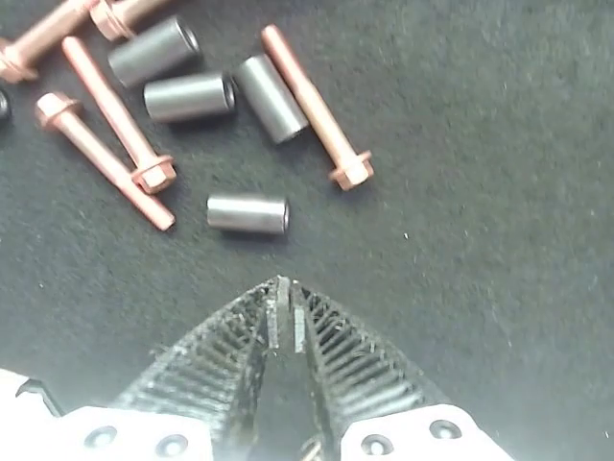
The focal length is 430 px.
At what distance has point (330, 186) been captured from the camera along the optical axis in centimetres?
20.1

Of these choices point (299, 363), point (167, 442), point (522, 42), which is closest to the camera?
point (167, 442)

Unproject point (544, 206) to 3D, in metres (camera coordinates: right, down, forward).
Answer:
(0.106, -0.008, 0.192)

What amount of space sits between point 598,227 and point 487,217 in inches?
1.84

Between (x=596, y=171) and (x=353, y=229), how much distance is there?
0.11m

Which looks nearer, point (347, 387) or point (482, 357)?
point (347, 387)

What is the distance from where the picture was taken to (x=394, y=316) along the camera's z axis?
0.21m

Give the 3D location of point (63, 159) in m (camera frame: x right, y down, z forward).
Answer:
(-0.116, -0.031, 0.213)

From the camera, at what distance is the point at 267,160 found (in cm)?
20.3

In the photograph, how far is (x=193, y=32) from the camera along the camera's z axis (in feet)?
0.64

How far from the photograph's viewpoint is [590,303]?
0.647 feet

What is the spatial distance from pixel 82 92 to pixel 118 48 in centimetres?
3.2

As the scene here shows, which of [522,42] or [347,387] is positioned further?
[522,42]

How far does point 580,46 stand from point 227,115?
5.99 inches

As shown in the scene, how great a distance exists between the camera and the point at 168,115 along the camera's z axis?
0.628ft

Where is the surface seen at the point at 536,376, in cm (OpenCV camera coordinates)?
(11.0, 7.2, 20.6)

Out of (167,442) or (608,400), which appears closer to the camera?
(167,442)

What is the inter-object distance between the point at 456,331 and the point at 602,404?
78 mm

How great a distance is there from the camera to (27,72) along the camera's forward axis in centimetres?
20.1

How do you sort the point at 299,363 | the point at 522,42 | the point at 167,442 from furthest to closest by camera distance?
the point at 299,363 > the point at 522,42 > the point at 167,442

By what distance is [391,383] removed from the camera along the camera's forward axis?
0.297ft

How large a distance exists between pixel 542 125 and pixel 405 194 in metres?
0.06

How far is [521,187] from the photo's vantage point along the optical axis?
0.19 meters
